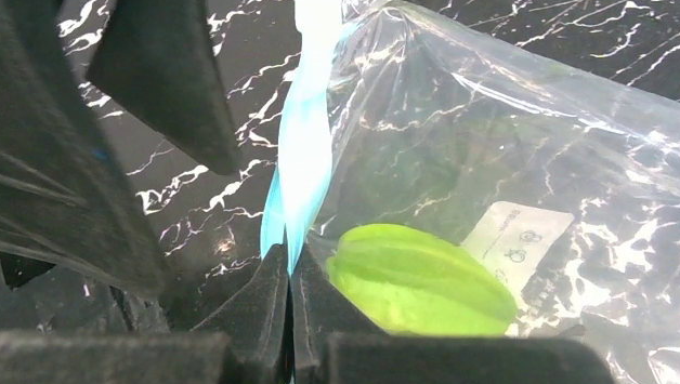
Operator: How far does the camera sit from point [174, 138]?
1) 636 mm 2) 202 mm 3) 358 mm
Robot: 2
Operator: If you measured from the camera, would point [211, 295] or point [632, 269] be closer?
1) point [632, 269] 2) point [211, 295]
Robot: 1
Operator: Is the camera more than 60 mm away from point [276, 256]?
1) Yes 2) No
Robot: 1
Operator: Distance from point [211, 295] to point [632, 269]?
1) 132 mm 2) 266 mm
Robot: 2
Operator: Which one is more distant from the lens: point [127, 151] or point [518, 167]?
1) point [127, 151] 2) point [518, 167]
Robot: 1
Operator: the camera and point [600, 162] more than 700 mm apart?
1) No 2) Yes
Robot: 1
